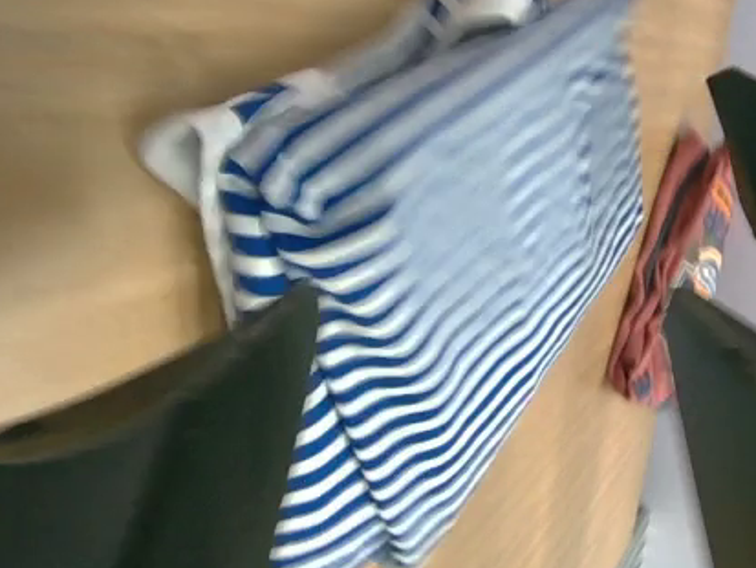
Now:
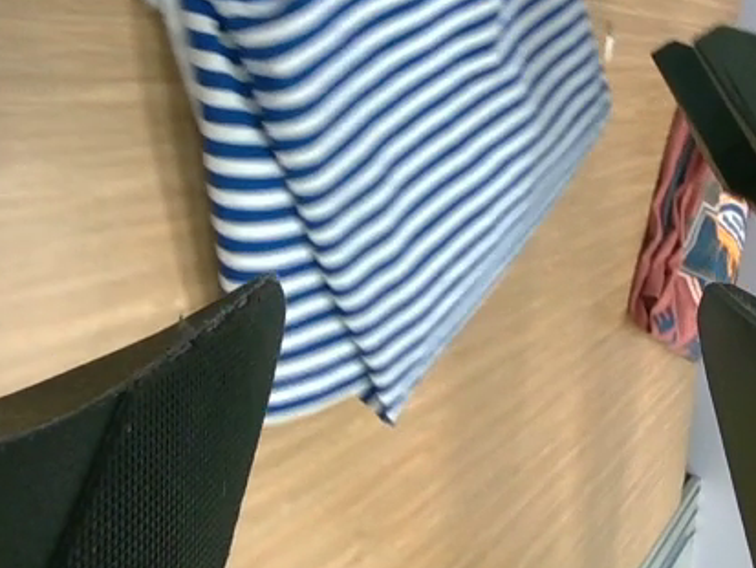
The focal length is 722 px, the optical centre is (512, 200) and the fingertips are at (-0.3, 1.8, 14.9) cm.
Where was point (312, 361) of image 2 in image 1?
[336, 551]
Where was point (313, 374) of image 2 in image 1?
[336, 564]
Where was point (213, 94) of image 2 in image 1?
[252, 300]
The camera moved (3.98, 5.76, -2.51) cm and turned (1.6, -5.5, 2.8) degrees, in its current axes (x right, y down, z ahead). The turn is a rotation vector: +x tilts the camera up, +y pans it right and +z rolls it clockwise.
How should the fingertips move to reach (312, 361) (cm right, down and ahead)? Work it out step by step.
In image 1: (336, 551)
Lens distortion: small
Corrected for the turn = (336, 551) rotated by (-1.6, 5.5, -2.8) degrees = (424, 576)
Disparity in y = 576 - 361 = 215 px
Pixels from centre = 576 - 200 = 376 px
Depth = (focal length * move down - pixels from centre * move ahead) / disparity = (722 * 5.76 - 376 * (-2.51)) / 215 = (4158.72 - (-943.76)) / 215 = 5102.48 / 215 = 23.7 cm
Right of the camera = (x - centre x) * depth / focal length = (312 - 512) * 23.7 / 722 = -6.6 cm
Down from the camera = (y - centre y) * depth / focal length = (361 - 200) * 23.7 / 722 = 5.3 cm
Offset = (right, down, depth) - fingertips = (-6.6, 5.3, 23.7) - (-0.3, 1.8, 14.9) = (-6.3, 3.5, 8.8) cm
Would closing now pinch that exact spot? no
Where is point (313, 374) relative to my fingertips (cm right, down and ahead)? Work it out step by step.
In image 1: (336, 564)
Lens distortion: small
Corrected for the turn = (336, 564) rotated by (-1.6, 5.5, -2.8) degrees = (424, 590)
Disparity in y = 590 - 374 = 216 px
Pixels from centre = 590 - 200 = 390 px
Depth = (focal length * move down - pixels from centre * move ahead) / disparity = (722 * 5.76 - 390 * (-2.51)) / 216 = (4158.72 - (-978.9)) / 216 = 5137.62 / 216 = 23.8 cm
Right of the camera = (x - centre x) * depth / focal length = (313 - 512) * 23.8 / 722 = -6.6 cm
Down from the camera = (y - centre y) * depth / focal length = (374 - 200) * 23.8 / 722 = 5.7 cm
Offset = (right, down, depth) - fingertips = (-6.6, 5.7, 23.8) - (-0.3, 1.8, 14.9) = (-6.3, 3.9, 8.9) cm
Would closing now pinch that exact spot? no
